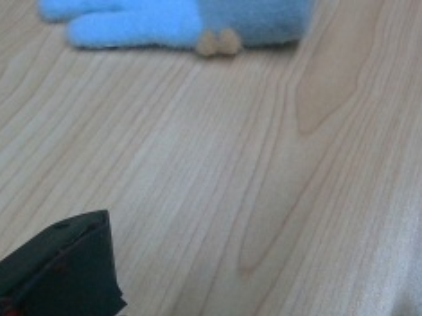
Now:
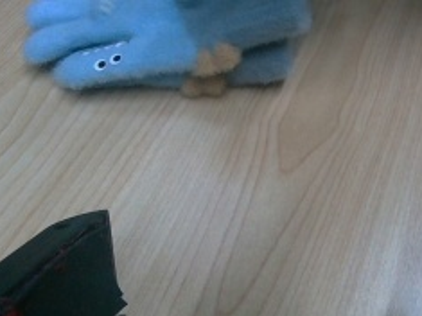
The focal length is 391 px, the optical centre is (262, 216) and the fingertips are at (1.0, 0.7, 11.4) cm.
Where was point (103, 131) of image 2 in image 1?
[118, 92]
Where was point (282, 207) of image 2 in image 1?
[302, 167]
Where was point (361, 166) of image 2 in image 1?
[381, 128]
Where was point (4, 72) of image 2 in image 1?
[14, 32]
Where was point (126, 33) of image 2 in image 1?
out of view
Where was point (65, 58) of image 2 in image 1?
[78, 17]
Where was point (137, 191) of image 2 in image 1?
[154, 151]
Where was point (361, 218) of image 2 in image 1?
[381, 178]
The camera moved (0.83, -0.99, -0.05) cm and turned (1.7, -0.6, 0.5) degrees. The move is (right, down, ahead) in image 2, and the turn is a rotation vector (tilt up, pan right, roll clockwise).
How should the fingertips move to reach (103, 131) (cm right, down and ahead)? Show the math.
In image 1: (118, 92)
Lens distortion: small
Corrected for the turn = (118, 92) rotated by (-1.7, 0.6, -0.5) degrees = (123, 106)
Shift in y = 106 - 131 = -25 px
Pixels from centre = 106 - 216 = -110 px
Depth = (focal length · move down - pixels from centre · move ahead) / shift = (391 · (-0.99) - (-110) · (-0.05)) / (-25) = (-387.09 - 5.5) / (-25) = -392.59 / (-25) = 15.7 cm
Right of the camera = (x - centre x) · depth / focal length = (103 - 262) · 15.7 / 391 = -6.4 cm
Down from the camera = (y - centre y) · depth / focal length = (131 - 216) · 15.7 / 391 = -3.4 cm
Offset = (right, down, depth) - fingertips = (-6.4, -3.4, 15.7) - (1.0, 0.7, 11.4) = (-7.4, -4.1, 4.3) cm
Would the fingertips close on that exact spot? no
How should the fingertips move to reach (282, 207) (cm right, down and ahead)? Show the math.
In image 1: (302, 167)
Lens distortion: small
Corrected for the turn = (302, 167) rotated by (-1.7, 0.6, -0.5) degrees = (306, 178)
Shift in y = 178 - 207 = -29 px
Pixels from centre = 178 - 216 = -38 px
Depth = (focal length · move down - pixels from centre · move ahead) / shift = (391 · (-0.99) - (-38) · (-0.05)) / (-29) = (-387.09 - 1.9) / (-29) = -388.99 / (-29) = 13.4 cm
Right of the camera = (x - centre x) · depth / focal length = (282 - 262) · 13.4 / 391 = 0.7 cm
Down from the camera = (y - centre y) · depth / focal length = (207 - 216) · 13.4 / 391 = -0.3 cm
Offset = (right, down, depth) - fingertips = (0.7, -0.3, 13.4) - (1.0, 0.7, 11.4) = (-0.3, -1.0, 2.0) cm
Would the fingertips close on that exact spot? no
